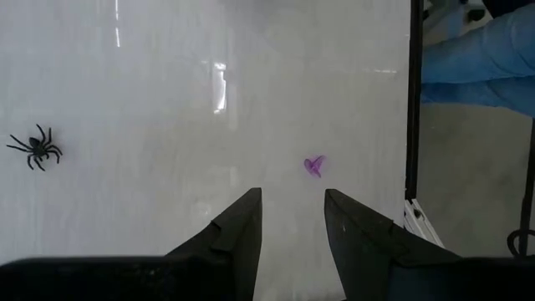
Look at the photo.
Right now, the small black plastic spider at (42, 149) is 211 mm from the gripper tips.
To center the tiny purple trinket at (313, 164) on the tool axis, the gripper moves 33 mm to the right and 49 mm down.
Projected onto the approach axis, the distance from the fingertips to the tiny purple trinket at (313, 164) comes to 159 mm.
